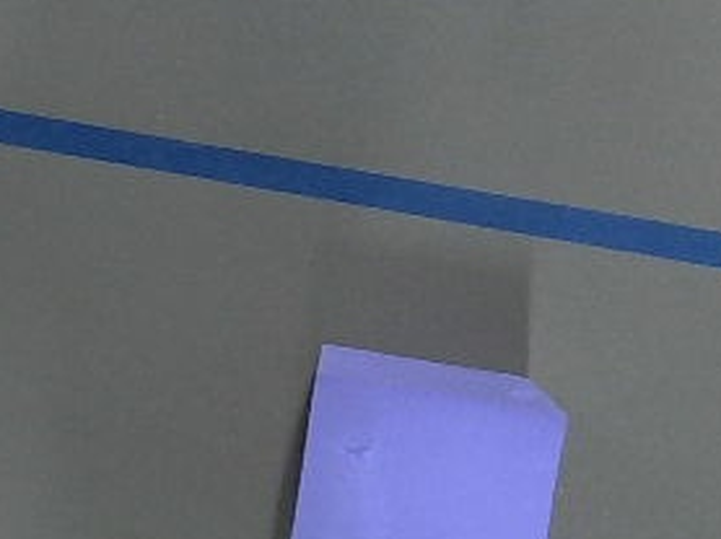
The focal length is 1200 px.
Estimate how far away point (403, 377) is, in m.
0.310
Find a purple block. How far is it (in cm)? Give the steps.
Position in the image: (429, 480)
Edge pixels: (301, 479), (547, 519)
Span in the image = √((547 − 301)² + (519 − 479)²) = 249 px
True span ≈ 6.0 cm
Distance = focal length × true span ÷ span in the image = 1200 × 6.0 ÷ 249 = 28.9 cm
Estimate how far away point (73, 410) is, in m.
0.360
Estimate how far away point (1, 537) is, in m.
0.364
